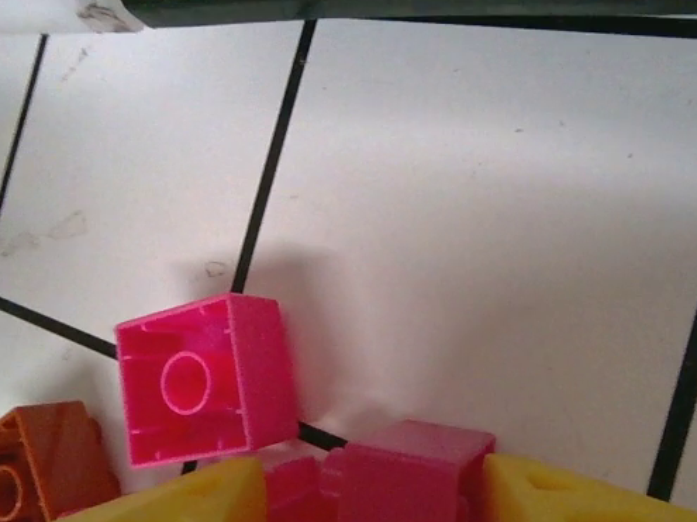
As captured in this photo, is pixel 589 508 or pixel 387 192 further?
pixel 387 192

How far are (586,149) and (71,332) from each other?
5.70 inches

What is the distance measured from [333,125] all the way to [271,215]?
0.03 metres

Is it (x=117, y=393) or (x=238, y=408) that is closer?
(x=238, y=408)

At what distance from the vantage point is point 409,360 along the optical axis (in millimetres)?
119

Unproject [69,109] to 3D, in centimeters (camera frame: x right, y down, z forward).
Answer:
(-8.7, -4.7, 17.5)

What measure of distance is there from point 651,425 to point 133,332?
0.11m

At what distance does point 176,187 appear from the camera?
15.3 centimetres

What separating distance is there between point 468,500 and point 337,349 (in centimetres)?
4.8

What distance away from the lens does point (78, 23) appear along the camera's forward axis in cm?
13.3

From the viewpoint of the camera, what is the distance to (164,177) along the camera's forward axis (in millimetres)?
155

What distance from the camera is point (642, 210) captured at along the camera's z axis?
0.10m

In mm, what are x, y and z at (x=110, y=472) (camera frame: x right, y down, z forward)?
(-64, 57, 148)

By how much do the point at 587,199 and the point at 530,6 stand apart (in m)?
0.04

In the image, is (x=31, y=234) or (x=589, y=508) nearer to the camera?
(x=589, y=508)

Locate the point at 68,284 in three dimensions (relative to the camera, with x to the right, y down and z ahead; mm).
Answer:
(-83, 7, 165)

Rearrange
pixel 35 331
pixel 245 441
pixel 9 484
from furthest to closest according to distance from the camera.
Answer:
pixel 35 331 > pixel 9 484 > pixel 245 441

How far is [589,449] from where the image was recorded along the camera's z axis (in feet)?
0.34

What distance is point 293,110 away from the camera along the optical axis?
140 millimetres

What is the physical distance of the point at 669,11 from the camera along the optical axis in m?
0.08

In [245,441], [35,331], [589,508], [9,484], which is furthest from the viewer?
[35,331]

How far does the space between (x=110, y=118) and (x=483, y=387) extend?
13.1 cm

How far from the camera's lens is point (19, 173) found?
18.1 centimetres
